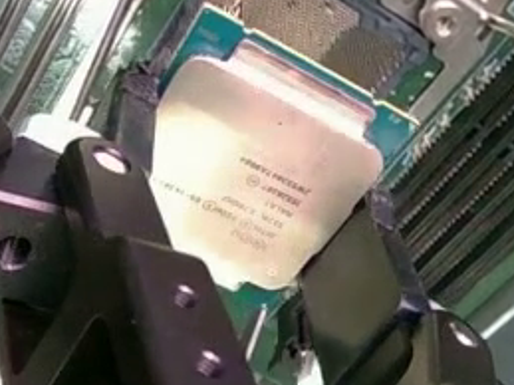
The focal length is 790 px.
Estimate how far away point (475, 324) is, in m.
0.219
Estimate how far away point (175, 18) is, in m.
0.172
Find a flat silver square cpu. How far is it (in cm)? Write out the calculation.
Location: (276, 151)
Edge pixels: (155, 108), (346, 217)
Size in pixels = √((346 - 155)² + (217 - 108)²) = 220 px
Actual size ≈ 4.3 cm
Distance = focal length × actual size / size in pixels = 790 × 4.3 / 220 = 15.4 cm
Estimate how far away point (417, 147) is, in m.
0.191
